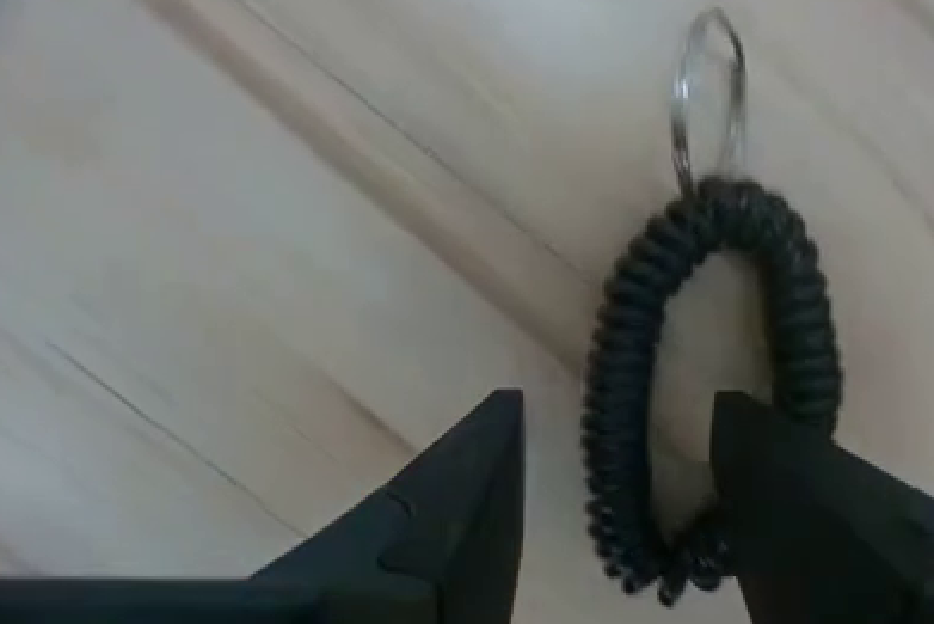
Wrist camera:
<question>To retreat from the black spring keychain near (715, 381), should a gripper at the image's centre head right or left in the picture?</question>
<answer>Left</answer>
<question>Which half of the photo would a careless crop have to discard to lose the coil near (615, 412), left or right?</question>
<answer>Right</answer>
